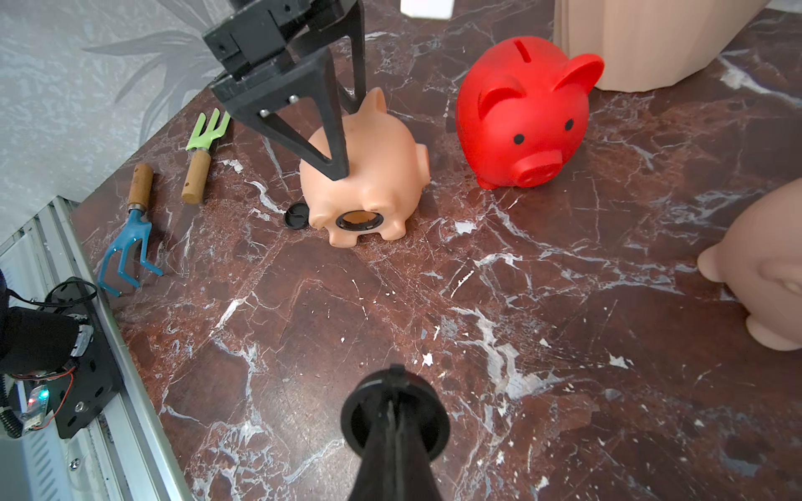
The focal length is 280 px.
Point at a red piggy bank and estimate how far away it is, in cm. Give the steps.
Position in the image: (525, 117)
Edge pixels: (457, 98), (585, 133)
Apparent size = √((585 - 457)² + (133 - 98)²) = 133 px
Real size ≈ 10.5 cm
Depth = focal length × real size / apparent size = 280 × 10.5 / 133 = 22.1 cm
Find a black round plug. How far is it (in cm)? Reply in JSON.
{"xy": [356, 422], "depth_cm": 9.5}
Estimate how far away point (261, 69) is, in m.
0.149
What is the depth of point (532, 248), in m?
0.261
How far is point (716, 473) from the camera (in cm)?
17.8
